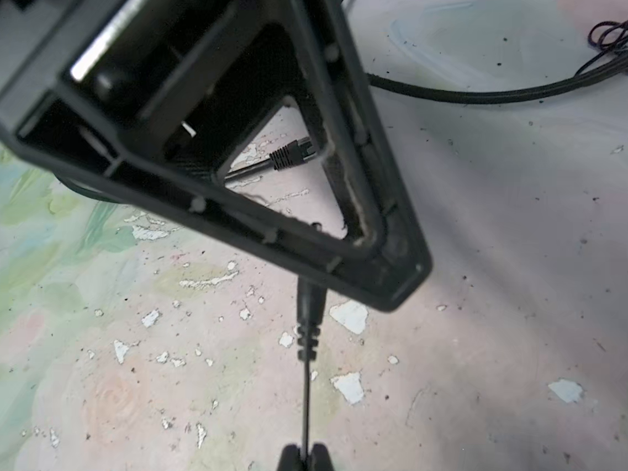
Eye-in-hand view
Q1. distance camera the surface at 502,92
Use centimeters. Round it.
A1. about 25 cm

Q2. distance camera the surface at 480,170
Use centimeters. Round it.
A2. about 23 cm

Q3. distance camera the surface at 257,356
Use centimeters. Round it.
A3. about 20 cm

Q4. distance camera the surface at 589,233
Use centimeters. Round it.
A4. about 20 cm

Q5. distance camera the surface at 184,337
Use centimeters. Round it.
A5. about 22 cm

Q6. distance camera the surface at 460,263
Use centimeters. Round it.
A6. about 20 cm

